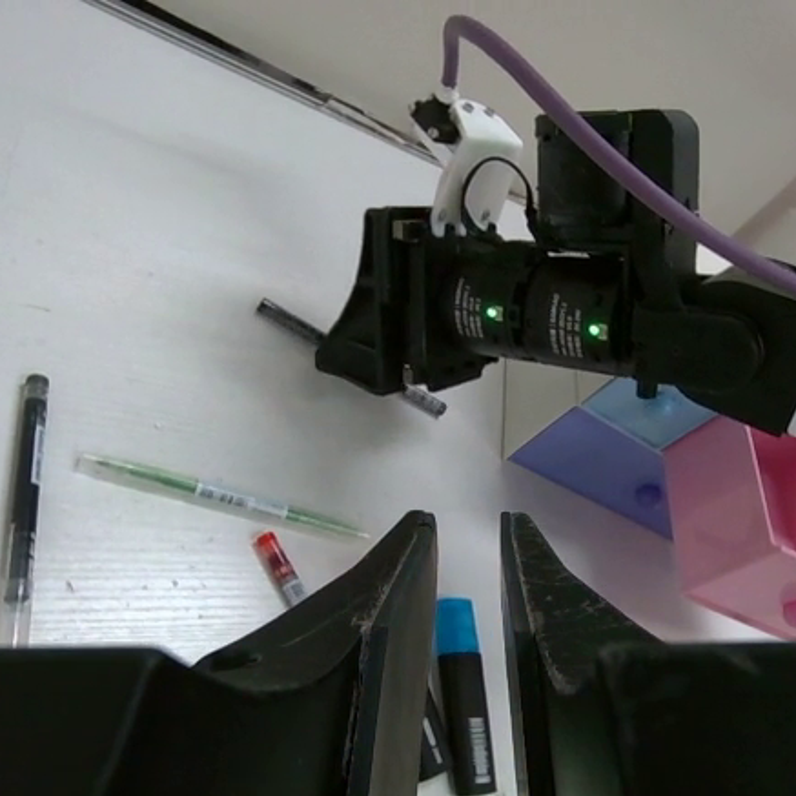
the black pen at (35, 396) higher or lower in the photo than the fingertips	higher
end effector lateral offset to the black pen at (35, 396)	20.4 cm to the left
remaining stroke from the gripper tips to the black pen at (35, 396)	14.1 cm
